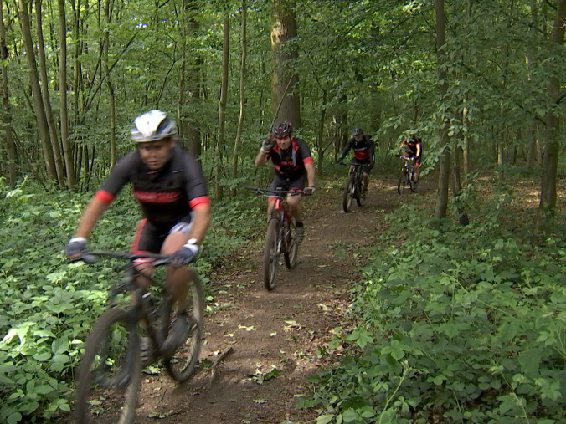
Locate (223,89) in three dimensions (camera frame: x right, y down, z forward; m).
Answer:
(-1.44, -2.94, 11.70)

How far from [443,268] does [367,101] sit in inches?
476

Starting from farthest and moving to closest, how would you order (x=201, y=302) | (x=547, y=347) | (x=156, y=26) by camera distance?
(x=156, y=26)
(x=201, y=302)
(x=547, y=347)

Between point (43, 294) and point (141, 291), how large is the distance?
264 centimetres

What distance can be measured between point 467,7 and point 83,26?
557 inches

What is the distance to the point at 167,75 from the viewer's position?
13.5 metres

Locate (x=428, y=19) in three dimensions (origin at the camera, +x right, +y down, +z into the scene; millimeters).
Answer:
(3135, -4155, 10463)

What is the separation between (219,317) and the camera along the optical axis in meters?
5.99

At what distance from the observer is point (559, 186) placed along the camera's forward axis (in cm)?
1483

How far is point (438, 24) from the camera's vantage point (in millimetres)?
8510

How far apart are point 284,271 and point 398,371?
13.9 ft

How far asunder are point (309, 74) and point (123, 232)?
6.62 meters

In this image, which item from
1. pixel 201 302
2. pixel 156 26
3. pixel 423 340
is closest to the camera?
pixel 423 340

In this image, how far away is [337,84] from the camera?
11048 mm

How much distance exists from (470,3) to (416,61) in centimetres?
241

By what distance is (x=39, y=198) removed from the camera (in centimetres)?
1095

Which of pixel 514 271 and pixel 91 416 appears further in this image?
pixel 514 271

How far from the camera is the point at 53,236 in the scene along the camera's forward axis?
7.64 metres

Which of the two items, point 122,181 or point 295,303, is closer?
point 122,181

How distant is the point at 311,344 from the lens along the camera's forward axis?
5143 mm

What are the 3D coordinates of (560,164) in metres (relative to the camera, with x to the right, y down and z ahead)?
(12.63, -2.17, 22.02)

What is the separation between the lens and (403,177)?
15405 millimetres

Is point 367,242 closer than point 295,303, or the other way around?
point 295,303
